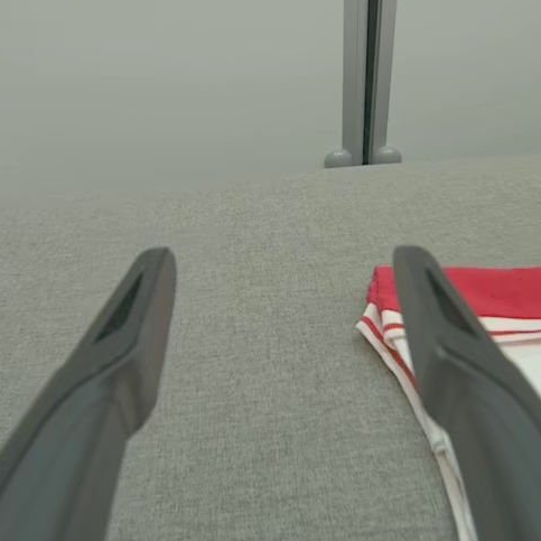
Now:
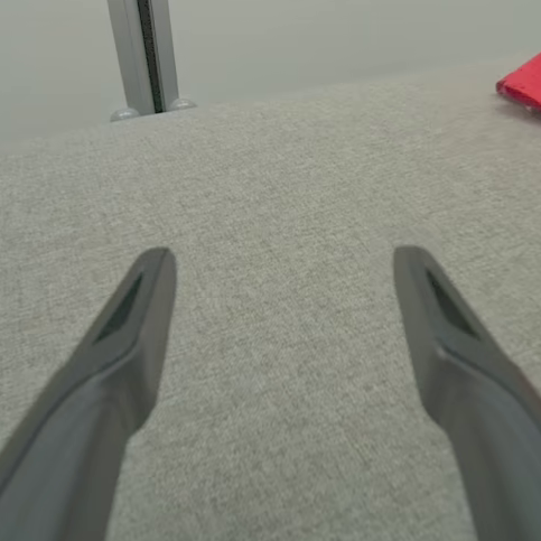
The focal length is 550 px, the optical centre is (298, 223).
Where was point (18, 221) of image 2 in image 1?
[316, 230]
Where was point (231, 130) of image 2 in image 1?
[458, 185]
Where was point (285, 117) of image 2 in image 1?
[501, 179]
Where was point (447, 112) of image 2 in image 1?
out of view
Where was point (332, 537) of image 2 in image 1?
out of view
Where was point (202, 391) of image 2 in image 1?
hidden
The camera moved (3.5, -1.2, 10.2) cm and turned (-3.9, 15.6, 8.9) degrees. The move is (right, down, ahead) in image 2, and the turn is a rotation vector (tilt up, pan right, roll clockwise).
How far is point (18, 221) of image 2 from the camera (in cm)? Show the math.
In image 1: (316, 230)
Lens distortion: small
Corrected for the turn = (316, 230) rotated by (3.9, -15.6, -8.9) degrees = (162, 201)
Shift in x = 162 - 18 = 144 px
Pixels from centre = 162 - 298 = -136 px
Depth = (focal length * move right - pixels from centre * move ahead) / shift = (550 * 3.5 - (-136) * 10.2) / 144 = (1925 - (-1387.2)) / 144 = 3312.2 / 144 = 23.0 cm
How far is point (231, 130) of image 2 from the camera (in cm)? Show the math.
In image 1: (458, 185)
Lens distortion: small
Corrected for the turn = (458, 185) rotated by (3.9, -15.6, -8.9) degrees = (295, 137)
Shift in x = 295 - 231 = 64 px
Pixels from centre = 295 - 298 = -3 px
Depth = (focal length * move right - pixels from centre * move ahead) / shift = (550 * 3.5 - (-3) * 10.2) / 64 = (1925 - (-30.6)) / 64 = 1955.6 / 64 = 30.6 cm
